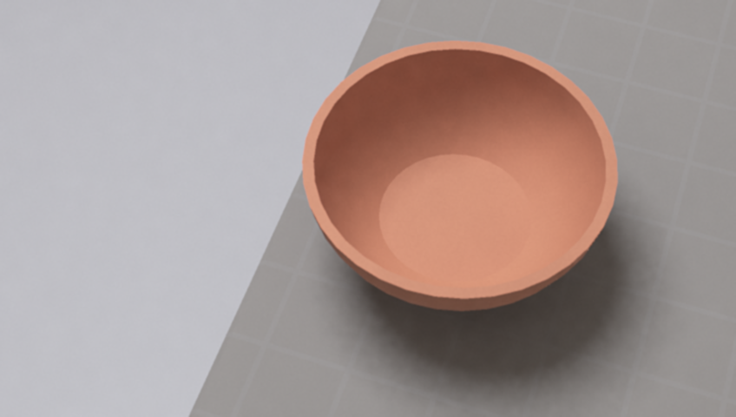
Query: How broad is the bowl near (459, 174), in inches? Number only.
Result: 3.2
